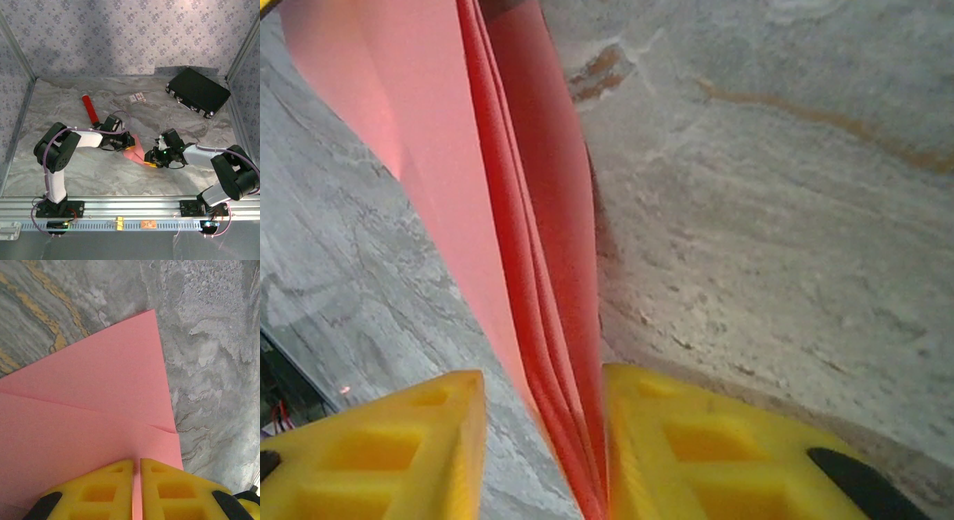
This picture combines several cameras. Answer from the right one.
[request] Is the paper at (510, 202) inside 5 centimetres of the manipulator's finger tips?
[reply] yes
